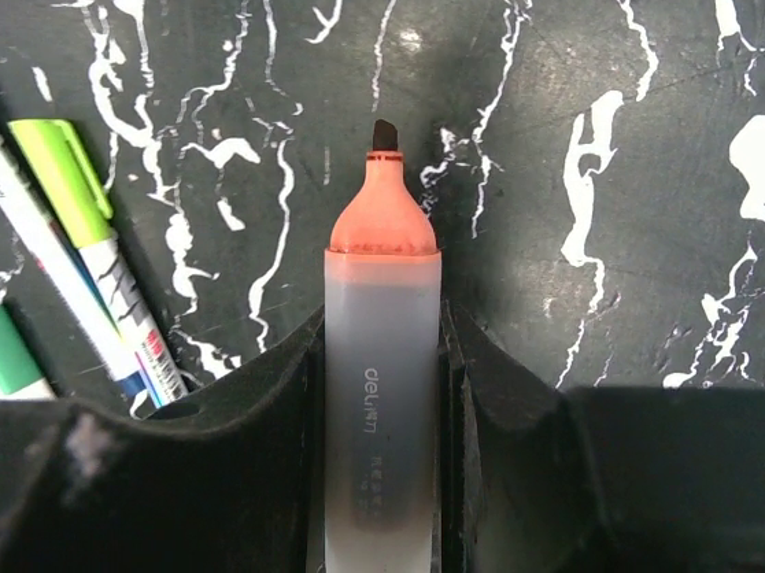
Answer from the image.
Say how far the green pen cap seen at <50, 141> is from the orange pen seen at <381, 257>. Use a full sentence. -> The estimated distance from the orange pen seen at <381, 257> to the green pen cap seen at <50, 141> is 11.7 cm.
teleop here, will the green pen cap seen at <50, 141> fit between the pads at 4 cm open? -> Yes
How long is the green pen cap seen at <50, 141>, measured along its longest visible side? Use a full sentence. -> Taking its longest dimension, the green pen cap seen at <50, 141> measures about 3.9 cm.
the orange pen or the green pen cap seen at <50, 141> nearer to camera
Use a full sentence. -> Of the orange pen and the green pen cap seen at <50, 141>, nearest the camera position is the orange pen.
